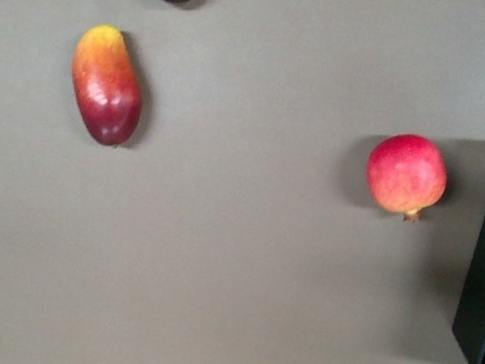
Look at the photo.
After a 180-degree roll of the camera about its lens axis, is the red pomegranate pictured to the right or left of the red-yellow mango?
left
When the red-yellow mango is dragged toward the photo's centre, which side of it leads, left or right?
right
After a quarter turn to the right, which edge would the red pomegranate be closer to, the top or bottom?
bottom
